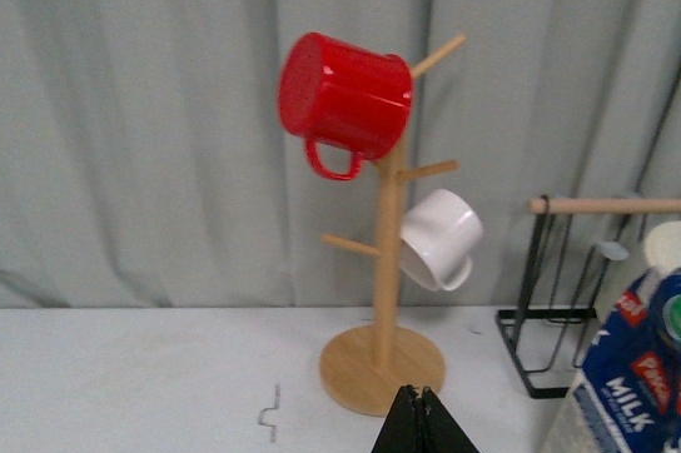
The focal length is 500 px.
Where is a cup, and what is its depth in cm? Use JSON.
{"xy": [344, 96], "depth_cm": 31.3}
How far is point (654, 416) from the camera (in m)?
0.29
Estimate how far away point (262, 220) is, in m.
0.51
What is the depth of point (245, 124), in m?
0.45
